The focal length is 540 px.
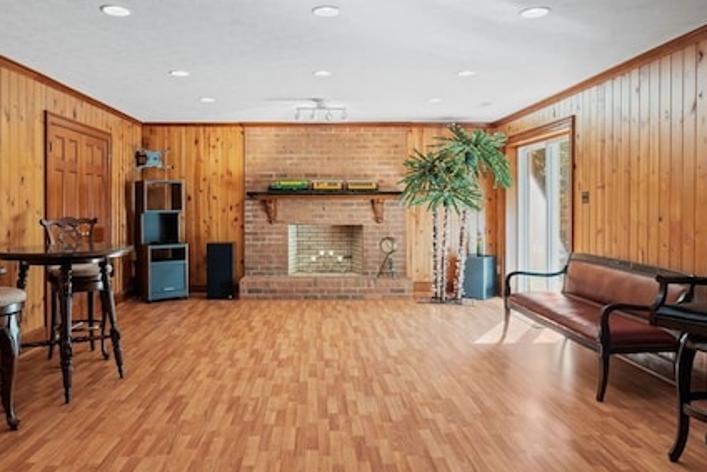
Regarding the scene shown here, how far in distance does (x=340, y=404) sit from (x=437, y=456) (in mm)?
793

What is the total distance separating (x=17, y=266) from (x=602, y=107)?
511cm

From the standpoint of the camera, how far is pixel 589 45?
3.78m

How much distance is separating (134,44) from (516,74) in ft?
10.0

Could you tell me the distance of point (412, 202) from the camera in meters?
6.43

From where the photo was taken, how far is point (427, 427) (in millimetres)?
2939

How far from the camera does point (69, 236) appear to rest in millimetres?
4433

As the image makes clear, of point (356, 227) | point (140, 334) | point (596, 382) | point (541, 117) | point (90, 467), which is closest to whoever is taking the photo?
point (90, 467)

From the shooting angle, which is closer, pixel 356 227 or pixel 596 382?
pixel 596 382

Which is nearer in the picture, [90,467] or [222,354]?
[90,467]

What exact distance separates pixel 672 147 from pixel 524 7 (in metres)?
1.62

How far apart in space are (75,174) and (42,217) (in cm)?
81

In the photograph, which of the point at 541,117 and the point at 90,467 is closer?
the point at 90,467

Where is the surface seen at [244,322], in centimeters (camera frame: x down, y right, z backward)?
(88, -113, -548)

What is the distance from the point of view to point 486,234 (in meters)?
7.32

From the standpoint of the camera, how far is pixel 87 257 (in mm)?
3124

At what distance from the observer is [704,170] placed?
353cm

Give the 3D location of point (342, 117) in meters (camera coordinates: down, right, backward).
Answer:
(-1.51, -0.15, -6.75)

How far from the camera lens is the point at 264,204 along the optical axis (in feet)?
23.6

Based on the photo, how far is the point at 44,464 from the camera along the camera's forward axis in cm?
245

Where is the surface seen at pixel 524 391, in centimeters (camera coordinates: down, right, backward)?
(99, 109, -356)

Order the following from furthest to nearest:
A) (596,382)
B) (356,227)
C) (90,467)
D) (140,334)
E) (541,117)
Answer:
(356,227)
(541,117)
(140,334)
(596,382)
(90,467)

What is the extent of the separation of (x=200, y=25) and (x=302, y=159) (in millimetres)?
4020
